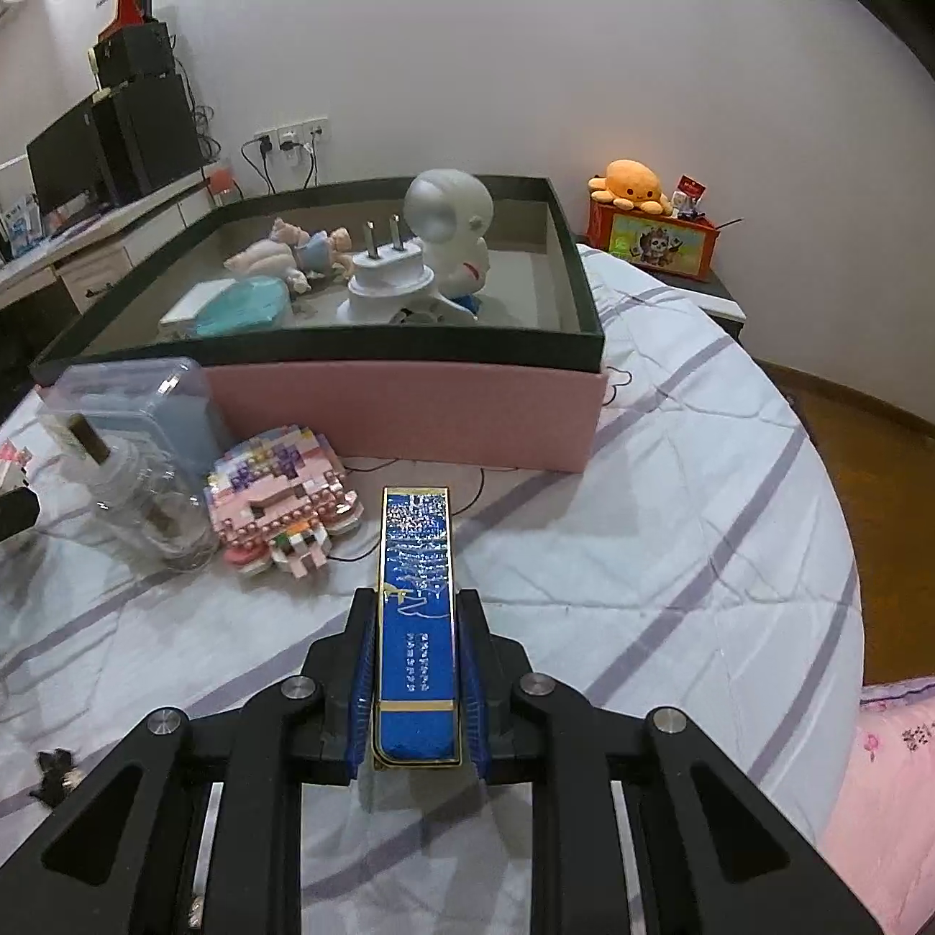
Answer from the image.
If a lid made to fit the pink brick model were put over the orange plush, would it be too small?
yes
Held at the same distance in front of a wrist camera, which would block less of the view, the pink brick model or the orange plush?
the pink brick model
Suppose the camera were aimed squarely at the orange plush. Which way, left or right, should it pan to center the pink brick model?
left
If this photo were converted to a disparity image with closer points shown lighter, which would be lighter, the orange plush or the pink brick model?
the pink brick model
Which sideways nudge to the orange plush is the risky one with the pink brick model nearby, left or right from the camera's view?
left
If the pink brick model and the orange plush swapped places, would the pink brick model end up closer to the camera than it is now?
no
